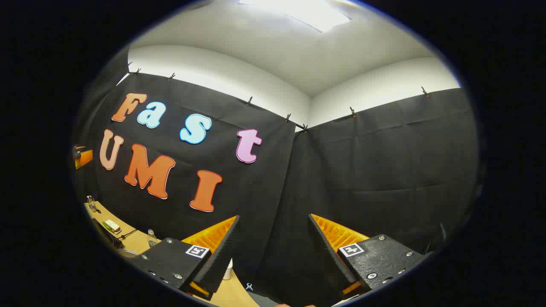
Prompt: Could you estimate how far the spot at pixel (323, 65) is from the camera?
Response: 150.9 centimeters.

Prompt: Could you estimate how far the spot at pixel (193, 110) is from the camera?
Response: 72.5 centimeters.

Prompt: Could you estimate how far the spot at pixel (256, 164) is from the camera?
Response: 85.4 centimeters.

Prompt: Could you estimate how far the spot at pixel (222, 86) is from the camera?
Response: 171.0 centimeters.

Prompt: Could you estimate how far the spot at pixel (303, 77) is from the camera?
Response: 194.3 centimeters.

